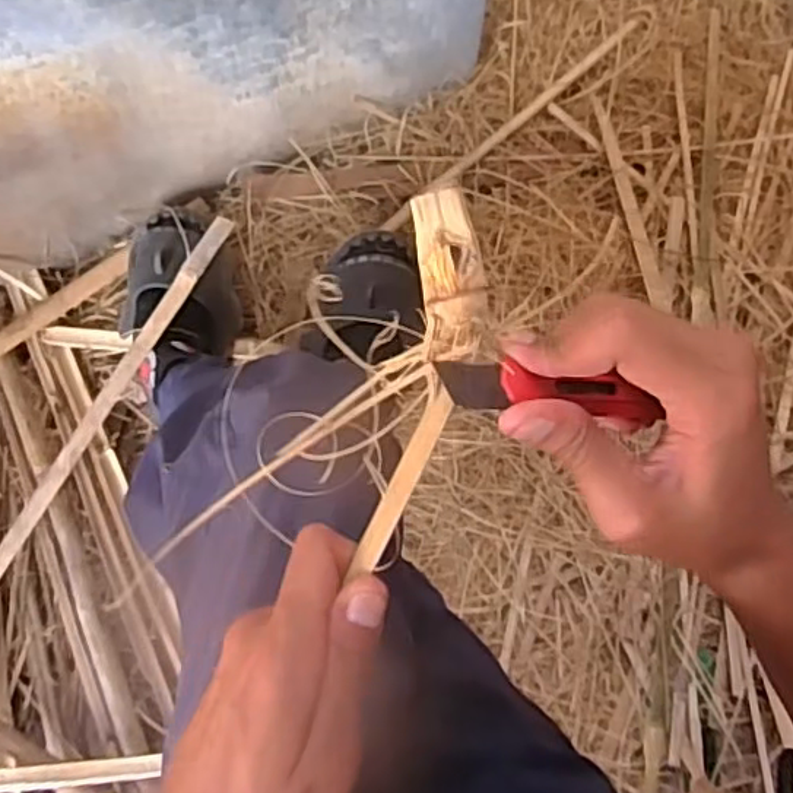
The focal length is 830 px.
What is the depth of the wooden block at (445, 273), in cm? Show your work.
Edge pixels: (442, 185), (463, 360)
True span ≈ 6.4 cm
Span in the image = sqrt((463 - 442)^2 + (360 - 185)^2) = 176 px
Distance from the camera = focal length * true span / span in the image = 830 * 6.4 / 176 = 30.2 cm
